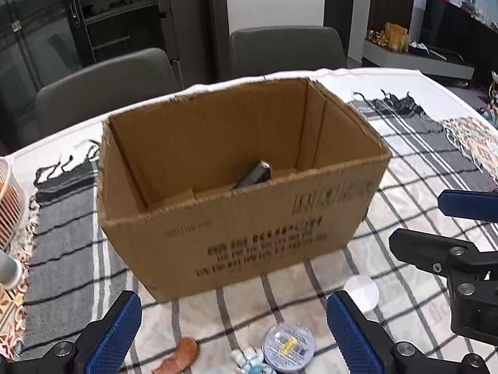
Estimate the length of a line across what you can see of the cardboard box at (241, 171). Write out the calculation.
Real size ≈ 19.7 cm
Edges: (219, 90), (268, 271)
Size in the image = √((268 − 219)² + (271 − 90)²) = 188 px
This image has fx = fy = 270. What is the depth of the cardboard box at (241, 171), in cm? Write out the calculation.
Distance = focal length × real size / size in the image = 270 × 19.7 / 188 = 28.3 cm
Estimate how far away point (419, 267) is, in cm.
10.8
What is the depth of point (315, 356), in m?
0.238
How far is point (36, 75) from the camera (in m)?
1.044
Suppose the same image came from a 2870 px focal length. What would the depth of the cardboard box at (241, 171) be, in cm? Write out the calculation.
Distance = focal length × real size / size in the image = 2870 × 19.7 / 188 = 300.7 cm
